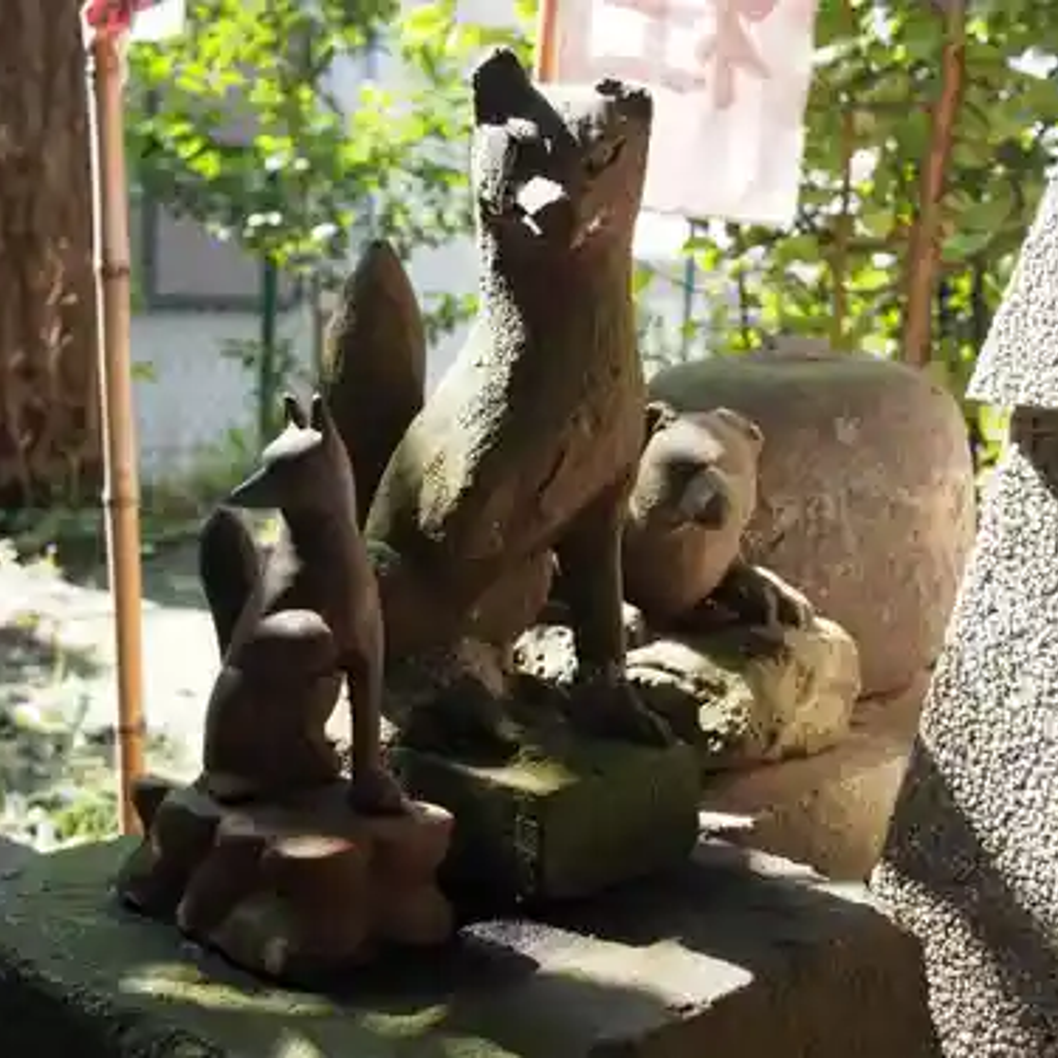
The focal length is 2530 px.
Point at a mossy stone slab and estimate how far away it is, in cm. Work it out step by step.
Location: (560, 816)
Endpoints: (416, 797), (698, 808)
Apparent span = sqrt((698 - 416)^2 + (808 - 797)^2) = 282 px
True span ≈ 16.5 cm
Distance from the camera = focal length * true span / apparent span = 2530 * 16.5 / 282 = 148.0 cm
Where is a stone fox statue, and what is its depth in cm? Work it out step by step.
Location: (534, 393)
Endpoints: (562, 88), (574, 715)
Apparent span = sqrt((574 - 562)^2 + (715 - 88)^2) = 627 px
True span ≈ 36.4 cm
Distance from the camera = focal length * true span / apparent span = 2530 * 36.4 / 627 = 146.9 cm
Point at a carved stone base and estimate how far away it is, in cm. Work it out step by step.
Location: (289, 878)
Endpoints: (128, 861), (447, 901)
Apparent span = sqrt((447 - 128)^2 + (901 - 861)^2) = 321 px
True span ≈ 17.7 cm
Distance from the camera = focal length * true span / apparent span = 2530 * 17.7 / 321 = 139.5 cm
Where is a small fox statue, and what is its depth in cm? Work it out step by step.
Location: (294, 627)
Endpoints: (292, 396), (294, 791)
Apparent span = sqrt((294 - 292)^2 + (791 - 396)^2) = 395 px
True span ≈ 22.0 cm
Distance from the camera = focal length * true span / apparent span = 2530 * 22.0 / 395 = 140.9 cm
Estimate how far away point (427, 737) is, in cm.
150.6
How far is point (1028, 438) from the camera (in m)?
1.62
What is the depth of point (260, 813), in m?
1.41
